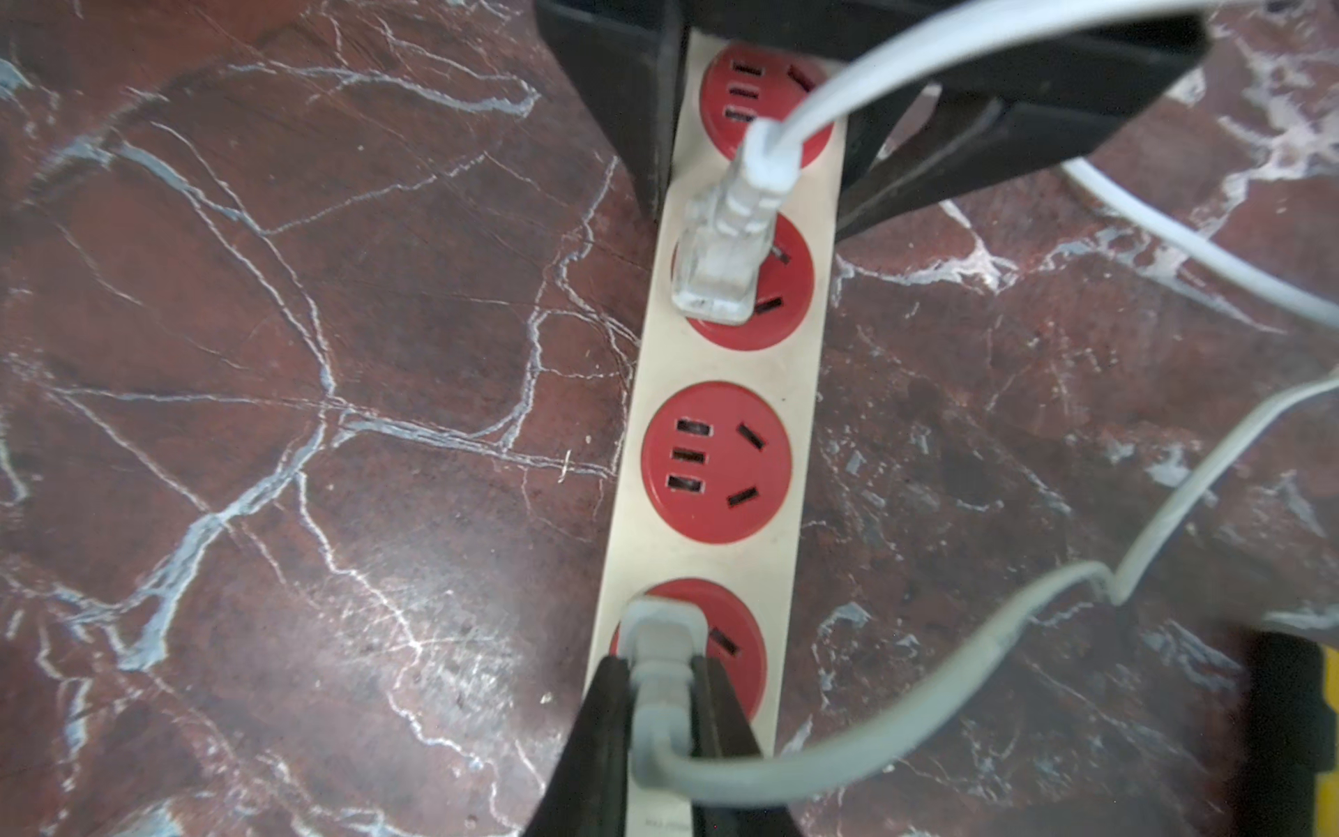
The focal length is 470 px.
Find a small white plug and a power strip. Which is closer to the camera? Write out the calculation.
Small white plug: pixel (732, 210), depth: about 8.7 cm
Power strip: pixel (653, 556), depth: about 11.0 cm
Comparison: 8.7 < 11.0
Closer to the camera: small white plug
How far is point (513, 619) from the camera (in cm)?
13.5
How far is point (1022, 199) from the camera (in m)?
0.16
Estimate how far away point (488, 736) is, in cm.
13.1
